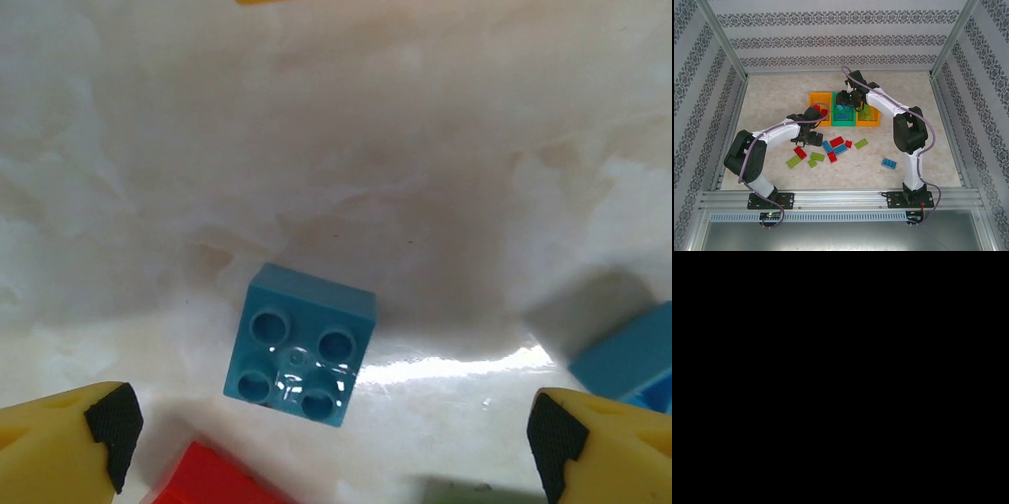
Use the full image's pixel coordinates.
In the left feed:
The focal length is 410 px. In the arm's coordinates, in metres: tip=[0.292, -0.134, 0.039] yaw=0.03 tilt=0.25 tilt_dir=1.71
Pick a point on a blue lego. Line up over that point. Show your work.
Blue lego: at (301, 344)
Where the gripper would land: (333, 387)
Error right in the picture ≈ -0.009 m
Error up in the picture ≈ 0.010 m
Picture right, in the arm's axes = (cos(yaw), sin(yaw)) = (cos(0.03), sin(0.03)) = (1.000, 0.030)
Picture up, in the arm's axes = (-sin(yaw), cos(yaw)) = (-0.030, 1.000)
Move = error right · picture right + error up · picture up = -0.009 · (1.000, 0.030) + 0.010 · (-0.030, 1.000) = (-0.009, 0.010) m
Target = tip + move = (0.292, -0.134) + (-0.009, 0.010) = (0.283, -0.124) m
Length of the move = √((-0.009)² + 0.010²) = 0.013 m
Lined up already (within 0.02 m)? 0.013 < 0.02, so yes
